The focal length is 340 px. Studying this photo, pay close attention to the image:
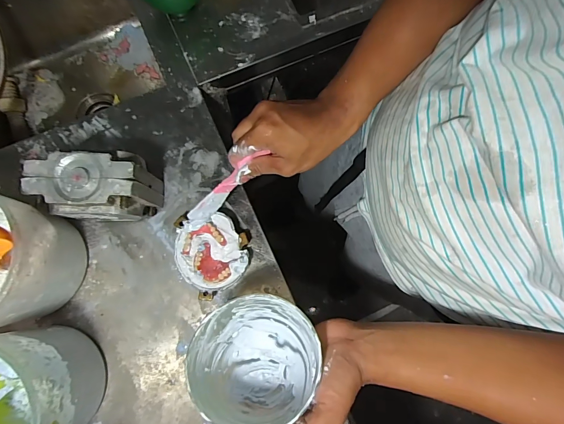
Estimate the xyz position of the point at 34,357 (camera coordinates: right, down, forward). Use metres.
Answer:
(-0.250, 0.147, 0.339)

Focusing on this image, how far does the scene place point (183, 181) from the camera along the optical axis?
501 mm

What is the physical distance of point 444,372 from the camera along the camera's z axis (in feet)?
1.036

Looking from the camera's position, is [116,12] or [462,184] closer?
[462,184]

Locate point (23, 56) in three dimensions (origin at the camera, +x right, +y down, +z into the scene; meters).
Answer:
(-0.603, -0.362, 0.782)

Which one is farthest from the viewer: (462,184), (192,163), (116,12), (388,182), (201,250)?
(116,12)

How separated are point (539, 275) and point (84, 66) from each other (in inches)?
38.79

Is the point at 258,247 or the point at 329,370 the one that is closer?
the point at 329,370

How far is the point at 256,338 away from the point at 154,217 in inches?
8.97

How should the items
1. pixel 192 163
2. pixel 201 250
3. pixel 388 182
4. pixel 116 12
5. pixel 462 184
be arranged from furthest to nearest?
pixel 116 12, pixel 192 163, pixel 201 250, pixel 388 182, pixel 462 184

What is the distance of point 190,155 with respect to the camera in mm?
506

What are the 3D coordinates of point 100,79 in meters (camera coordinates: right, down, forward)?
(-0.447, -0.326, 0.827)

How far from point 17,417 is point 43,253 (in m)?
0.197

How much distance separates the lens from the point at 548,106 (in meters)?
0.218

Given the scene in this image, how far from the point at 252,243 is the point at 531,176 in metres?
0.344

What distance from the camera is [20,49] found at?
76.7cm

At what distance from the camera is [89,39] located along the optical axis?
0.828 meters

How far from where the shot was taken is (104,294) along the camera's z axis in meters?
0.469

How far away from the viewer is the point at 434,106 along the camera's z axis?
290 millimetres

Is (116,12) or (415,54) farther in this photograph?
(116,12)

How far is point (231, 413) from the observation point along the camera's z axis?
33.7 cm

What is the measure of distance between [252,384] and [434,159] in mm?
310

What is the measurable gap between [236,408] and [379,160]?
0.302m
